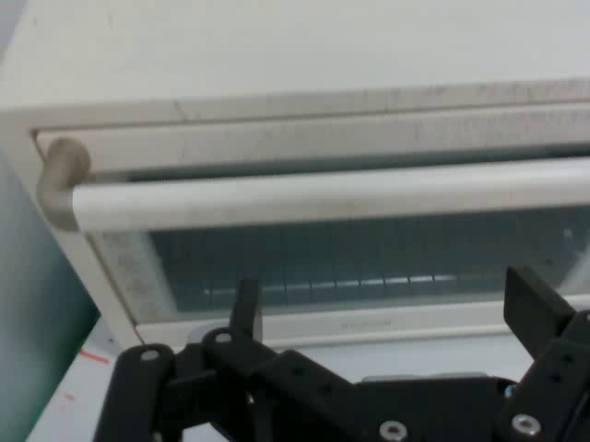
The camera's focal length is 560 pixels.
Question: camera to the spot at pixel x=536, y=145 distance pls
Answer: Approximately 31.3 centimeters.

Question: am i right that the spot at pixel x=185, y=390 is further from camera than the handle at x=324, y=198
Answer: No.

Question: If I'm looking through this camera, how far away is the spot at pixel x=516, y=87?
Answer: Approximately 28.7 centimeters.

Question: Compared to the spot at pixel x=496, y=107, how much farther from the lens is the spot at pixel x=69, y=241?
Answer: Approximately 7.0 centimeters.

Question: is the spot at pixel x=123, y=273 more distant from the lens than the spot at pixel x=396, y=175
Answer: Yes.

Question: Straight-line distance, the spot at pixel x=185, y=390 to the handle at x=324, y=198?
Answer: Approximately 16.5 centimeters.

